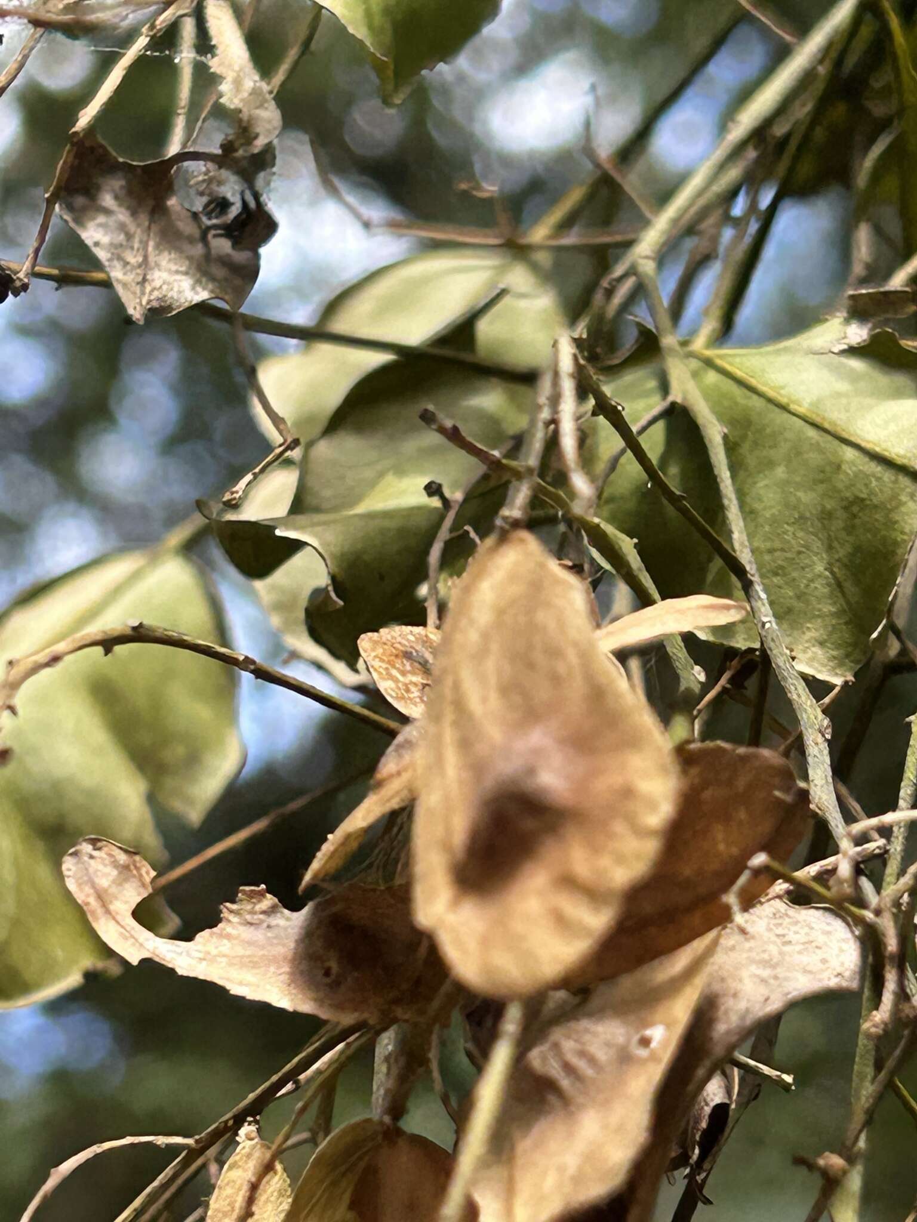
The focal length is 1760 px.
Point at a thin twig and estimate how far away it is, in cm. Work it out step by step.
Position in the image: (746, 556)
Opposite edges: (648, 257), (837, 844)
Apparent size = sqrt((837 - 648)^2 + (844 - 257)^2) = 617 px
True size ≈ 5.2 cm
Depth = focal length * true size / apparent size = 1760 * 5.2 / 617 = 14.8 cm
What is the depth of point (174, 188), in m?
0.17
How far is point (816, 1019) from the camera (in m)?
0.21
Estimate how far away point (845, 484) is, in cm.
17.1
